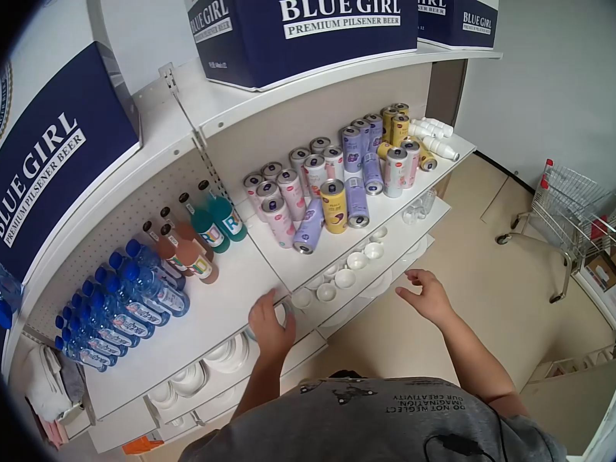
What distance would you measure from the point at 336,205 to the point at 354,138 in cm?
24.8

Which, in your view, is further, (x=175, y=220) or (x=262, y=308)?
(x=175, y=220)

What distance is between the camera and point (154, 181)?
45.5 cm

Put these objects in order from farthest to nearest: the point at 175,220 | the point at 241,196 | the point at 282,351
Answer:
1. the point at 241,196
2. the point at 175,220
3. the point at 282,351

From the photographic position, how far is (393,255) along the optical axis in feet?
3.735

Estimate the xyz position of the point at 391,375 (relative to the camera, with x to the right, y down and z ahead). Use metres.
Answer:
(0.457, 0.843, 1.131)

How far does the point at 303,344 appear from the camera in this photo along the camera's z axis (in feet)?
3.620

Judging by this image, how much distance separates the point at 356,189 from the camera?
62.6cm

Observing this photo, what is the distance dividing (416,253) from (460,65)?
170.1 centimetres

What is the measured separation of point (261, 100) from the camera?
0.720ft

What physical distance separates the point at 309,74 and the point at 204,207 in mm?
431

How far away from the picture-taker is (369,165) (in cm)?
68.5

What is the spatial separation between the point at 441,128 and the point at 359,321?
3.337ft

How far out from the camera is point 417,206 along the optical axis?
0.979m

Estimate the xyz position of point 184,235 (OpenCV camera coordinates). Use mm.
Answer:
(-315, 13, 544)

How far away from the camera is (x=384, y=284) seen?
3.991 ft

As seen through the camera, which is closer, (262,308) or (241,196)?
(262,308)

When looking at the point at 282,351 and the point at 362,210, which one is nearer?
the point at 282,351

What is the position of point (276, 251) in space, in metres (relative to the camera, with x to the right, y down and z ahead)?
(-0.083, 0.054, 0.609)

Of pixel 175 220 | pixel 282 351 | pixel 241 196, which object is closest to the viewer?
pixel 282 351

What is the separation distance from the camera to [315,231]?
565mm

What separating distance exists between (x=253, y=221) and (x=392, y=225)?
0.674 m

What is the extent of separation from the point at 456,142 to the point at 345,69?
0.800 meters
